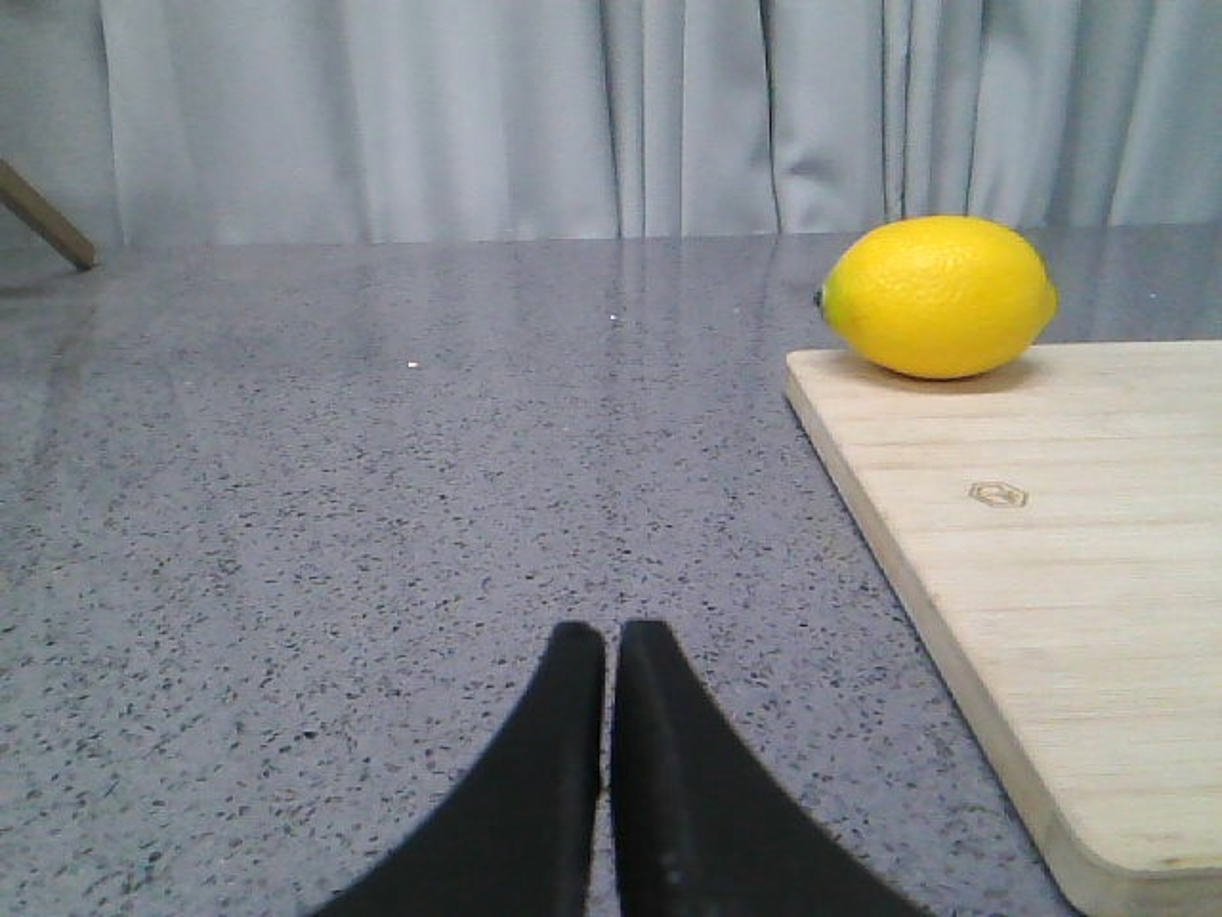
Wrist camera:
To tow the lemon toward the nearer side edge of the picture, do you pull it right? yes
If you guide a person facing the camera toward the lemon by clock directions, with 12 straight ahead, is it closer to 3 o'clock or 9 o'clock? 9 o'clock
